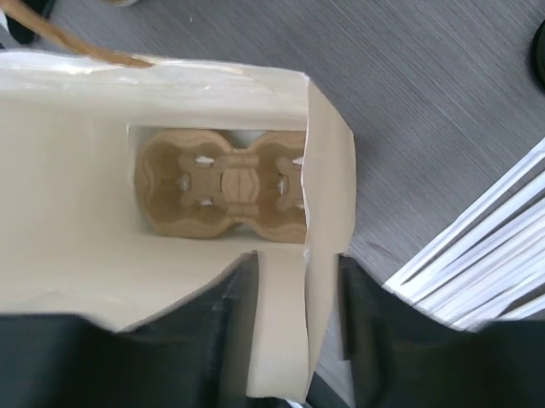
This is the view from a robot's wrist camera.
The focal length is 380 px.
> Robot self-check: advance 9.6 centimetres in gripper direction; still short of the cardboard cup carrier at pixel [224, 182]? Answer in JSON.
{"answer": true}
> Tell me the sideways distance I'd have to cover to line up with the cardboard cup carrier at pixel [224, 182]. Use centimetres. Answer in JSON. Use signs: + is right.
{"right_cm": -7.9}
